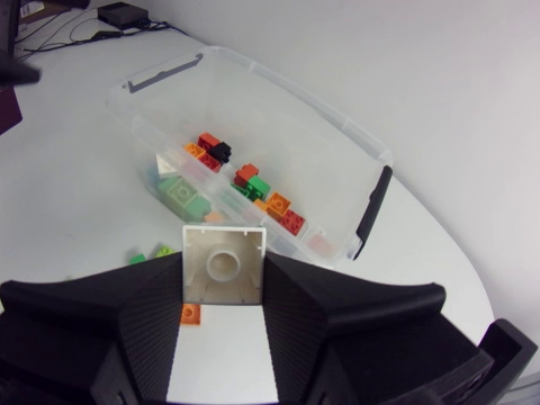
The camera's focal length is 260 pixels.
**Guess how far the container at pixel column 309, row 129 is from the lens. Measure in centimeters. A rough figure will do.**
approx. 31 centimeters

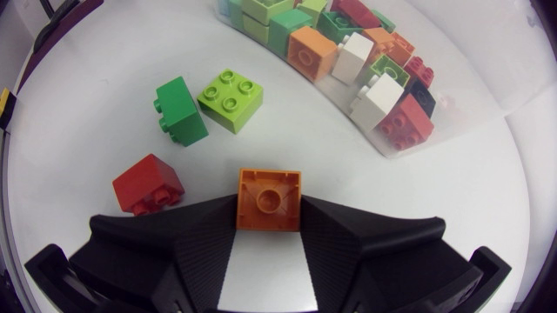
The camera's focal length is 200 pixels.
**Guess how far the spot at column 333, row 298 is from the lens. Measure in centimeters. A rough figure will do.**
approx. 6 centimeters

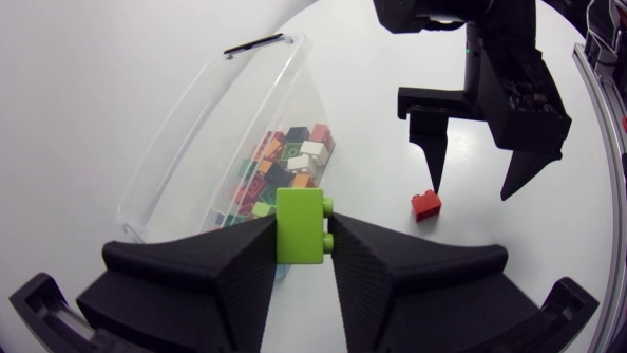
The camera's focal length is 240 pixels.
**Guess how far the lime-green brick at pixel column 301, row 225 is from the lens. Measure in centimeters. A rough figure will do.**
approx. 9 centimeters

